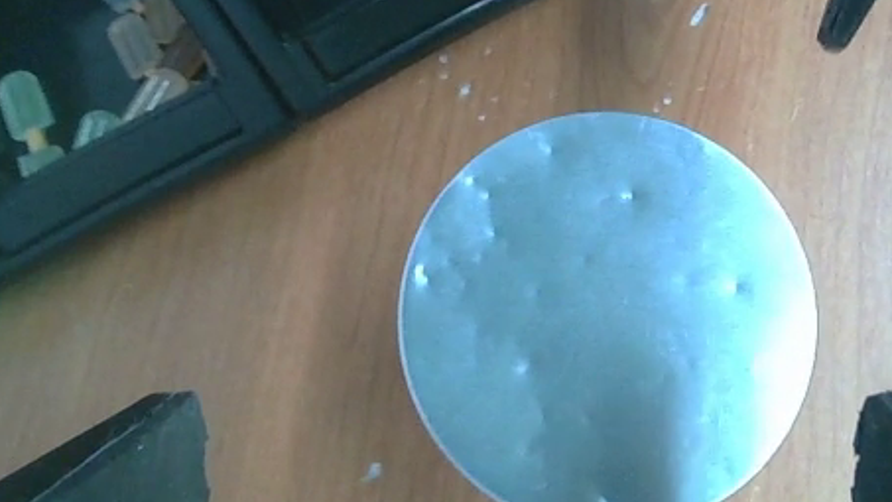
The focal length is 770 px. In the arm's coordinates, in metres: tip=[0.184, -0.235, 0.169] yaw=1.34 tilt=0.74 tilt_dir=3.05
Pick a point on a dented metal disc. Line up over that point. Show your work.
Dented metal disc: at (609, 319)
Where the gripper would land: (569, 431)
Offset right in the picture ~ 0.008 m
Offset up in the picture ~ 0.021 m
Picture right, in the arm's axes = (cos(yaw), sin(yaw)) = (cos(1.34), sin(1.34)) = (0.229, 0.973)
Picture up, in the arm's axes = (-sin(yaw), cos(yaw)) = (-0.973, 0.229)
Move = offset right * picture right + offset up * picture up = 0.008 * (0.229, 0.973) + 0.021 * (-0.973, 0.229) = (-0.019, 0.013) m
New position = tip + move = (0.184, -0.235) + (-0.019, 0.013) = (0.165, -0.222) m
Length of the move = sqrt((-0.019)**2 + 0.013**2) = 0.023 m
Lined up before moving (within 0.02 m)? 0.023 >= 0.02, so no
